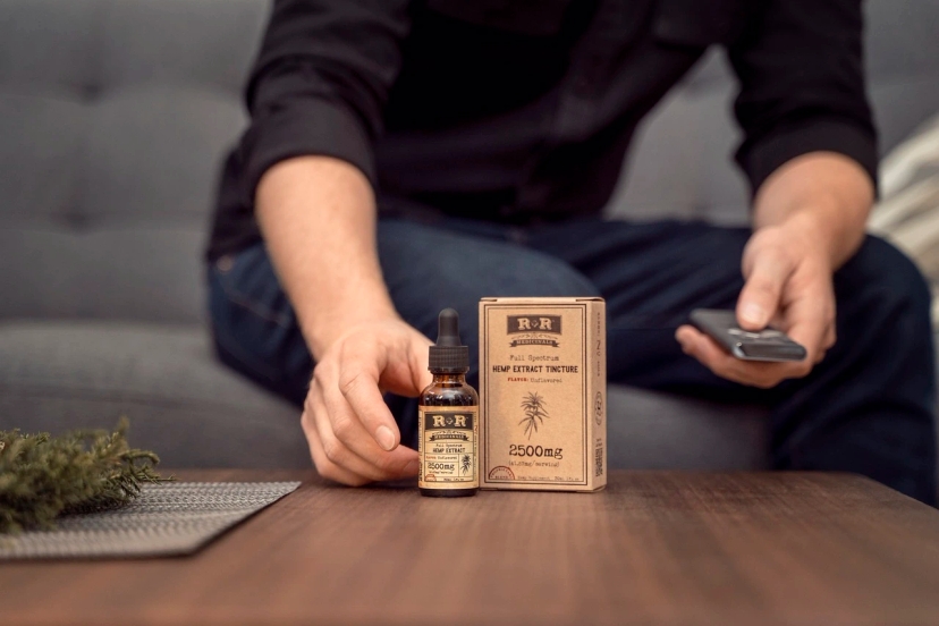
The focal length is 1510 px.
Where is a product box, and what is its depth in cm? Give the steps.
Pixel: (543, 394)
Edge pixels: (541, 298), (543, 489)
Apparent size = √((543 − 541)² + (489 − 298)²) = 191 px
Real size ≈ 10.9 cm
Depth = focal length × real size / apparent size = 1510 × 10.9 / 191 = 86.2 cm
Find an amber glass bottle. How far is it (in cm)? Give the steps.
Pixel: (449, 417)
Edge pixels: (449, 309), (449, 497)
Apparent size = 497 − 309 = 188 px
Real size ≈ 10.3 cm
Depth = focal length × real size / apparent size = 1510 × 10.3 / 188 = 82.7 cm
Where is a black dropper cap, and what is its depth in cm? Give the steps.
Pixel: (448, 346)
Edge pixels: (447, 309), (449, 373)
Apparent size = √((449 − 447)² + (373 − 309)²) = 64 px
Real size ≈ 3.5 cm
Depth = focal length × real size / apparent size = 1510 × 3.5 / 64 = 82.6 cm
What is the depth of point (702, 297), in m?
1.152
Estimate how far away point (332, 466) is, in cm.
87.9
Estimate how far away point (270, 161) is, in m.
1.047
